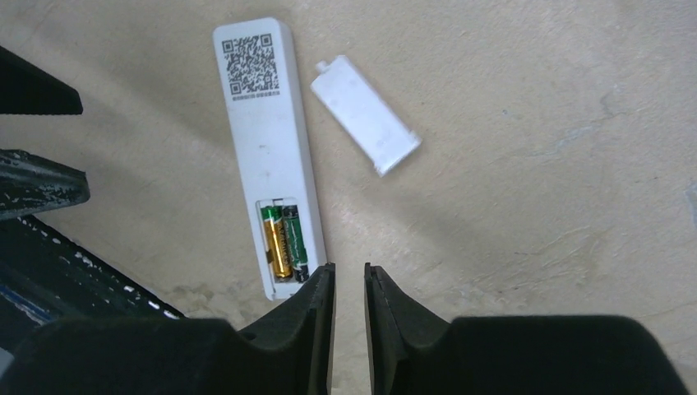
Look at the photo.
How far is point <50, 132> from where the picture was taken? Report lengths in m. Roughly is fine. Tell me briefly.
Answer: Estimated at 0.22 m.
In three-dimensional space, how far apart are point <614, 219> and point <251, 200>? Report lengths in m. Roughly is fine. Tell me briefly.
Answer: Close to 0.20 m.
Quick one: depth of point <353, 137>? Report lengths in m. Roughly is fine. Tell me briefly.
Answer: Roughly 0.19 m from the viewpoint.
How far does point <553, 192> lie from the point of view of this shot? Report lengths in m. Roughly is fine. Answer in a sentence.
Answer: It's 0.19 m away.
quick q: point <97, 46> under 0.44 m from the cam? Reply YES or NO.
Answer: YES
